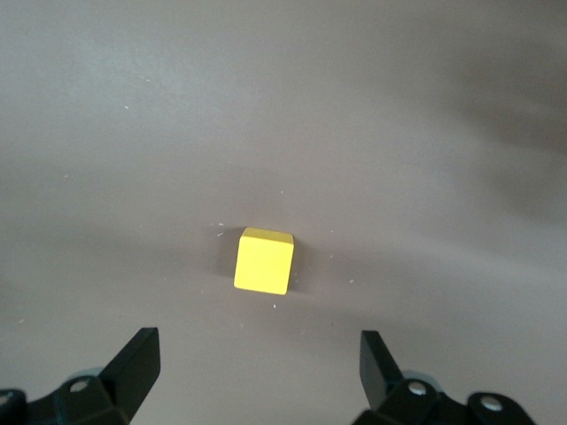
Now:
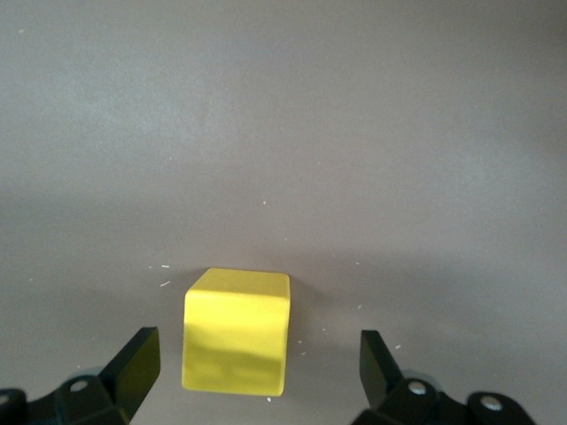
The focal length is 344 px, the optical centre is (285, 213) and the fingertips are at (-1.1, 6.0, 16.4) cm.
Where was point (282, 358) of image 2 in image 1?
[287, 276]
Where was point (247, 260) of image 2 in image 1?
[269, 224]
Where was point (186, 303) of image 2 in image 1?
[240, 242]
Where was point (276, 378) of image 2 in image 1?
[283, 285]
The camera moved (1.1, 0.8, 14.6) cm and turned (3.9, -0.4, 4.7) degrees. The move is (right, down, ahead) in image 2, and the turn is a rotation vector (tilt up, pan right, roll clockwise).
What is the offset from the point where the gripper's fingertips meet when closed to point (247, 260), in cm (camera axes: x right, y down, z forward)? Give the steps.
Match in image 1: (269, 224)
Lens distortion: small
Without the rotation = (269, 224) rotated by (-3.9, 0.4, -4.7) degrees = (273, 249)
Parallax in x = 273 − 247 = 26 px
Pixels from centre = 273 − 285 = -12 px
Depth = (focal length × move right − pixels from centre × move ahead) / parallax = (344 × 1.1 − (-12) × 14.6) / 26 = (378.4 − (-175.2)) / 26 = 553.6 / 26 = 21.3 cm
Right of the camera = (x − centre x) × depth / focal length = (247 − 285) × 21.3 / 344 = -2.4 cm
Down from the camera = (y − centre y) × depth / focal length = (260 − 213) × 21.3 / 344 = 2.9 cm
From the fingertips = (right, down, depth) − fingertips = (-2.4, 2.9, 21.3) − (-1.1, 6.0, 16.4) = (-1.3, -3.1, 4.9) cm
Between the fingers? no
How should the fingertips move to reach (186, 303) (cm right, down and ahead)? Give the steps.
Match in image 1: (240, 242)
Lens distortion: small
Without the rotation = (240, 242) rotated by (-3.9, 0.4, -4.7) degrees = (246, 269)
Parallax in x = 246 − 186 = 60 px
Pixels from centre = 246 − 285 = -39 px
Depth = (focal length × move right − pixels from centre × move ahead) / parallax = (344 × 1.1 − (-39) × 14.6) / 60 = (378.4 − (-569.4)) / 60 = 947.8 / 60 = 15.8 cm
Right of the camera = (x − centre x) × depth / focal length = (186 − 285) × 15.8 / 344 = -4.5 cm
Down from the camera = (y − centre y) × depth / focal length = (303 − 213) × 15.8 / 344 = 4.1 cm
From the fingertips = (right, down, depth) − fingertips = (-4.5, 4.1, 15.8) − (-1.1, 6.0, 16.4) = (-3.4, -1.9, -0.6) cm
Between the fingers? no
